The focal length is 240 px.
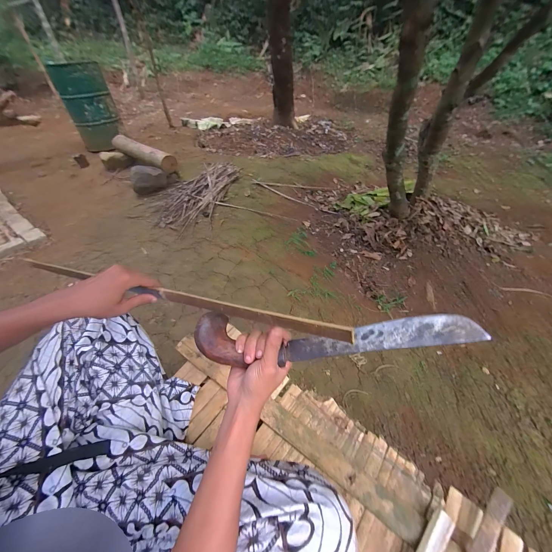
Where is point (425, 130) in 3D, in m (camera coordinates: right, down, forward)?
(0.891, -0.871, 1.452)

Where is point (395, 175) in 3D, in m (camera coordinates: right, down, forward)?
(0.677, -0.568, 1.374)

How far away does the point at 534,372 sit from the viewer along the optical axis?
103.6 cm

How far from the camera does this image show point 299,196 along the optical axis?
220.3 cm

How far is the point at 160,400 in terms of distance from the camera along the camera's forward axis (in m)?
0.50

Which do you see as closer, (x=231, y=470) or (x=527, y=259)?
(x=231, y=470)

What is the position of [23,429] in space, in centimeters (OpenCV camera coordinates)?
(-40.5, 24.7, 39.0)

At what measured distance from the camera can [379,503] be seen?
0.40m

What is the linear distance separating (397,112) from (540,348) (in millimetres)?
1241

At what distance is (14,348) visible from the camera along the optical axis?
1.06 m

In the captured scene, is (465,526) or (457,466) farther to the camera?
(457,466)

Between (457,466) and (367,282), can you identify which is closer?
(457,466)

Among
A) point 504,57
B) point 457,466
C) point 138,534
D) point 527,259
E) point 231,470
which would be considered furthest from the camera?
point 527,259

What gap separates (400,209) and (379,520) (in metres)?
1.58

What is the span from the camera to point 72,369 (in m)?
0.45

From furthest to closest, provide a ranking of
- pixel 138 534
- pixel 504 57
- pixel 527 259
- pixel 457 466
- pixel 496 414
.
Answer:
pixel 527 259 > pixel 504 57 > pixel 496 414 > pixel 457 466 > pixel 138 534

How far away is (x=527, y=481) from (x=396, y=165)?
1.37 metres

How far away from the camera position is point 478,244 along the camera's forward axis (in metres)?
1.56

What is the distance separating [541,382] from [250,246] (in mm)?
1547

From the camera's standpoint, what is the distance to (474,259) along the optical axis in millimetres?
1493

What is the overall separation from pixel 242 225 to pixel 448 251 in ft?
4.49

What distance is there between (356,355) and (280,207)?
131.4cm

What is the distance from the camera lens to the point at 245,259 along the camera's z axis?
1533 mm
